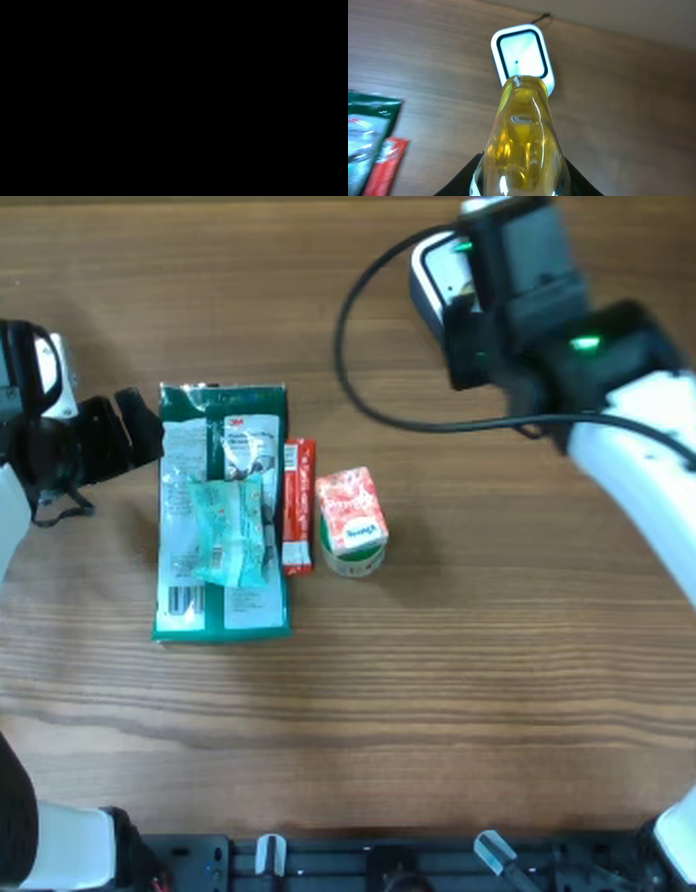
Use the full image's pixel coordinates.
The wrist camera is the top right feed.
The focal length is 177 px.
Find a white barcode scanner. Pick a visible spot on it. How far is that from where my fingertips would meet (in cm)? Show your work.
Where the fingertips would meet: pixel (519, 162), depth ≈ 9.5 cm
White barcode scanner: pixel (521, 54), depth ≈ 28.9 cm
Ahead = object depth − fingertip depth = 28.9 − 9.5 = 19.4 cm
Right of the fingertips ≈ 0.2 cm
Down from the fingertips ≈ -10.5 cm
Total distance = √(ahead² + right² + down²) = √(19.4² + 0.2² + (-10.5)²) = 22.1 cm
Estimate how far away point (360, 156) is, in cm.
27.1
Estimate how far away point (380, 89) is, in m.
0.316
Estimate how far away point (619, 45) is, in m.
0.416
